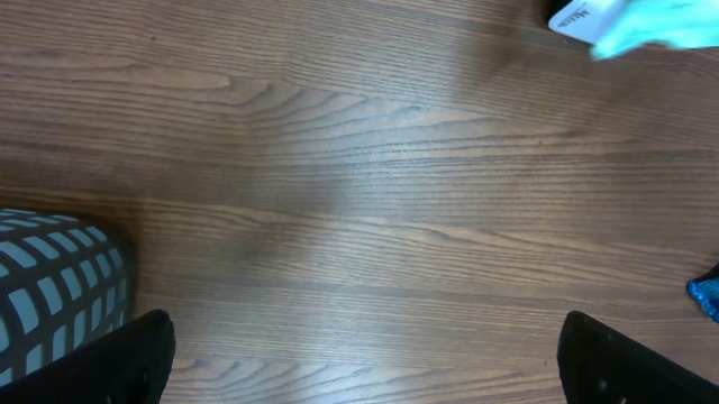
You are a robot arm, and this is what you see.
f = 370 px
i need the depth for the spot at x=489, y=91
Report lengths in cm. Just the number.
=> 37.8
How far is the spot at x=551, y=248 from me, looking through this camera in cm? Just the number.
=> 41.0
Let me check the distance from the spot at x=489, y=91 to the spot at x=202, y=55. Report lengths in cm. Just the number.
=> 28.4
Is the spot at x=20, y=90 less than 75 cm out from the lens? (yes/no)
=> Yes
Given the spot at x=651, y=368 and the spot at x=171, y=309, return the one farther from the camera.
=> spot at x=171, y=309
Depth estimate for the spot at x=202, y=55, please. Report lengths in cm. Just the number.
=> 33.6
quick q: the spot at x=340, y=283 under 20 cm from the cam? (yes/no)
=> No
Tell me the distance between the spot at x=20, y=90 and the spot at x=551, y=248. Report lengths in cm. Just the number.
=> 54.5
